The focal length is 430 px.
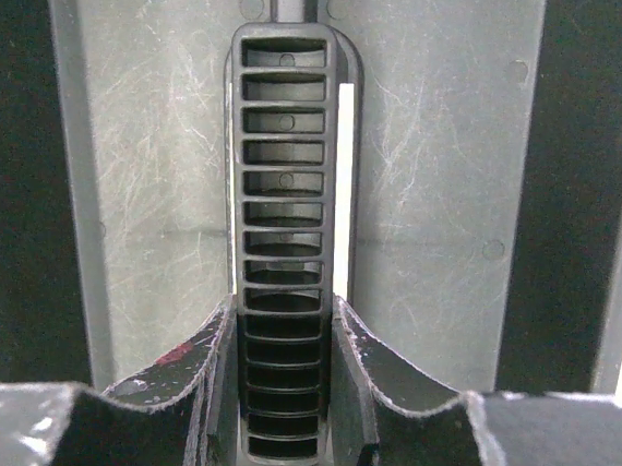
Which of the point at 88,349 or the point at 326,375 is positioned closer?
the point at 326,375

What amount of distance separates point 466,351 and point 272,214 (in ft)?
0.333

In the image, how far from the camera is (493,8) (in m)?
0.146

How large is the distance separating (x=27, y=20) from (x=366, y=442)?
15.9 cm

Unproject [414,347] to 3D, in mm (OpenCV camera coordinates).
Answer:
(41, 46, 171)

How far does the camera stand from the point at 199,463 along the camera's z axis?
64 millimetres

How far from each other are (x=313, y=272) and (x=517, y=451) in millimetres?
91

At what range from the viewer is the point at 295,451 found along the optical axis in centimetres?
12.3

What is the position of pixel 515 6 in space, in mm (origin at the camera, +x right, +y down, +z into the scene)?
(68, -75, 144)

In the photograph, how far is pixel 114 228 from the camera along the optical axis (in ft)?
0.514

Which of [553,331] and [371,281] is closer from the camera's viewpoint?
[553,331]

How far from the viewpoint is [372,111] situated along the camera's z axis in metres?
0.156

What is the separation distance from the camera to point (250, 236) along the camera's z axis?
118mm

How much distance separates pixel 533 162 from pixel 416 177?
40 mm

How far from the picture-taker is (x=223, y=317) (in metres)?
0.118

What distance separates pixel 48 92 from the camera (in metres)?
0.142

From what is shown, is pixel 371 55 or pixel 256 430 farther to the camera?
pixel 371 55

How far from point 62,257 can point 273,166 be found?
0.089 m

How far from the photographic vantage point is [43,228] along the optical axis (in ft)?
0.459

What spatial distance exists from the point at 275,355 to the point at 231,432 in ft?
0.082

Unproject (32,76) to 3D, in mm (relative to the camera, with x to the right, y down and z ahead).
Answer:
(-91, -51, 137)
